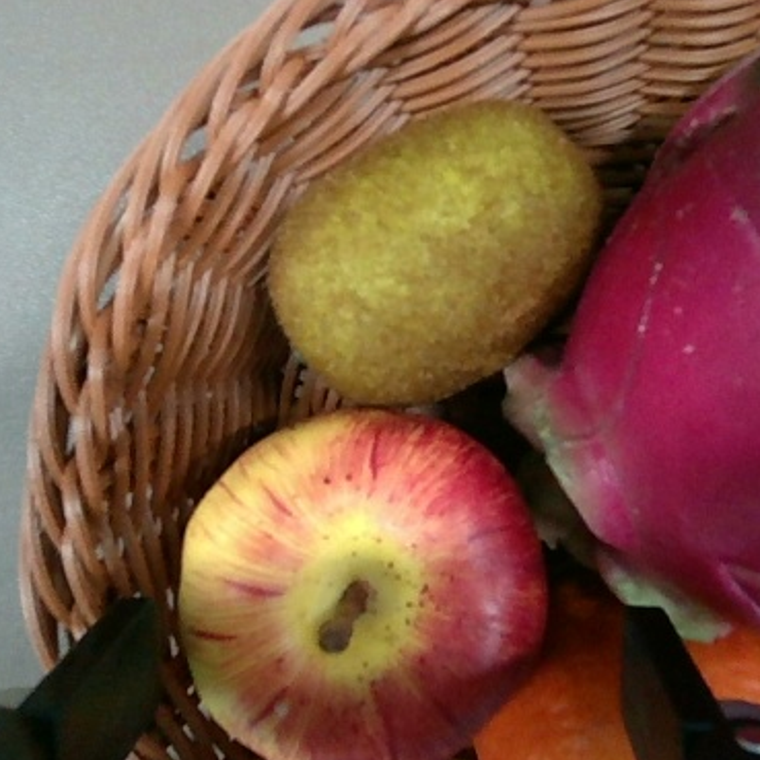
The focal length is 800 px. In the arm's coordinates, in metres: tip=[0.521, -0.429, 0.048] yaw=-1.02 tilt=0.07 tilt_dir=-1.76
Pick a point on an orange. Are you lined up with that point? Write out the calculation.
Orange: pixel (555, 754)
Spot straight below the gripper: (391, 652)
Offset right in the image ~ 0.031 m
Offset up in the image ~ -0.012 m
Image right, in the arm's axes = (cos(yaw), sin(yaw)) = (cos(-1.02), sin(-1.02)) = (0.523, -0.852)
Image up, in the arm's axes = (-sin(yaw), cos(yaw)) = (0.852, 0.523)
Move = offset right * image right + offset up * image up = 0.031 * (0.523, -0.852) + (-0.012) * (0.852, 0.523) = (0.006, -0.033) m
Target = tip + move = (0.521, -0.429) + (0.006, -0.033) = (0.527, -0.462) m
Distance to move = sqrt(0.006**2 + (-0.033)**2) = 0.034 m
Lined up (within 0.02 m)? 0.034 >= 0.02, so no
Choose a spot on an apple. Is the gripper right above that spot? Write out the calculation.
Apple: pixel (363, 594)
Spot straight below the gripper: (391, 652)
Offset right in the image ~ -0.004 m
Offset up in the image ~ 0.022 m
Image right, in the arm's axes = (cos(yaw), sin(yaw)) = (cos(-1.02), sin(-1.02)) = (0.523, -0.852)
Image up, in the arm's axes = (-sin(yaw), cos(yaw)) = (0.852, 0.523)
Move = offset right * image right + offset up * image up = -0.004 * (0.523, -0.852) + 0.022 * (0.852, 0.523) = (0.017, 0.015) m
Target = tip + move = (0.521, -0.429) + (0.017, 0.015) = (0.538, -0.414) m
Distance to move = sqrt(0.017**2 + 0.015**2) = 0.023 m
Lined up (within 0.02 m)? 0.023 >= 0.02, so no
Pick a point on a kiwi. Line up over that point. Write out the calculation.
Kiwi: pixel (427, 258)
Spot straight below the gripper: (391, 652)
Offset right in the image ~ 0.009 m
Offset up in the image ~ 0.081 m
Image right, in the arm's axes = (cos(yaw), sin(yaw)) = (cos(-1.02), sin(-1.02)) = (0.523, -0.852)
Image up, in the arm's axes = (-sin(yaw), cos(yaw)) = (0.852, 0.523)
Move = offset right * image right + offset up * image up = 0.009 * (0.523, -0.852) + 0.081 * (0.852, 0.523) = (0.074, 0.035) m
Target = tip + move = (0.521, -0.429) + (0.074, 0.035) = (0.595, -0.394) m
Distance to move = sqrt(0.074**2 + 0.035**2) = 0.082 m
Lined up already (within 0.02 m)? 0.082 >= 0.02, so no
